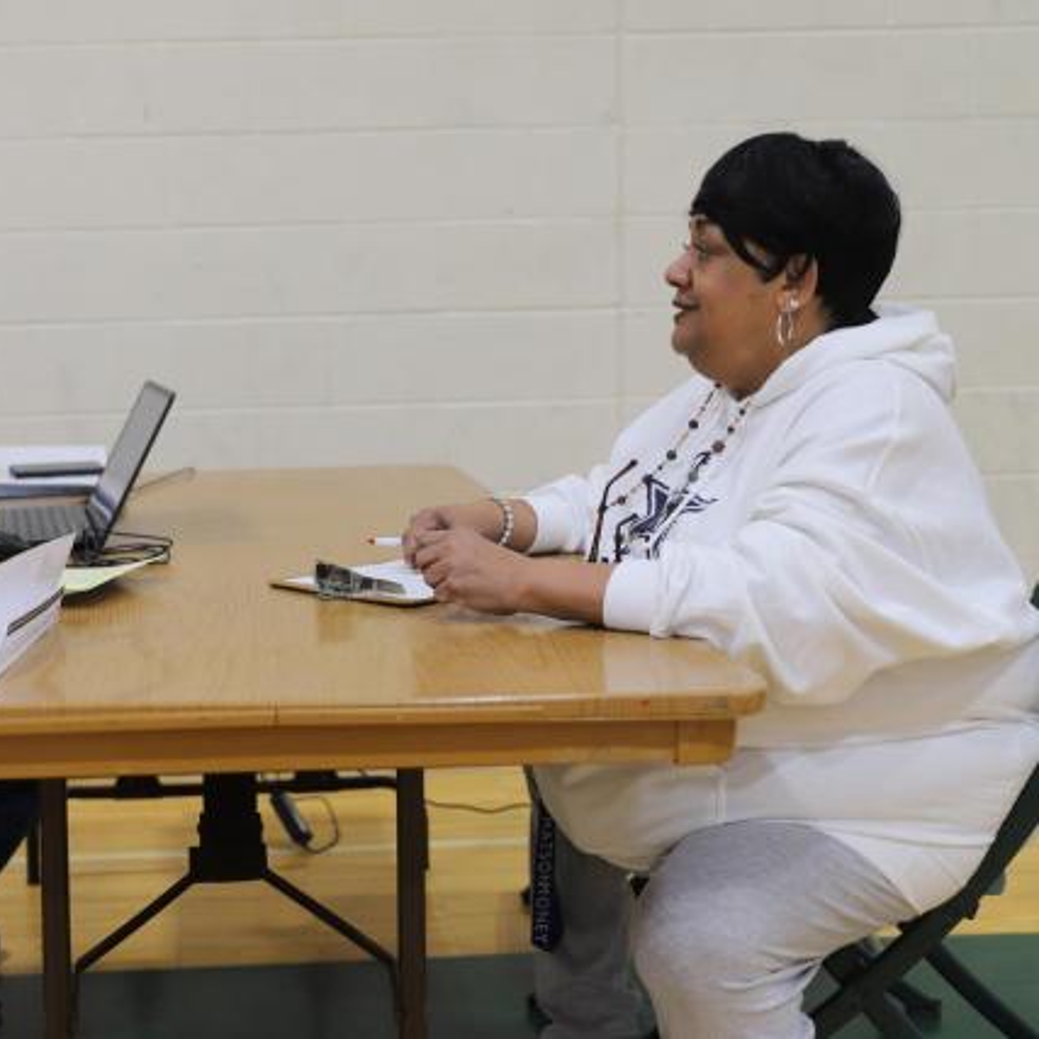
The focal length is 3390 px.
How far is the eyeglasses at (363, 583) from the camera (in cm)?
345.4
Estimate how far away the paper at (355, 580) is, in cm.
349.2
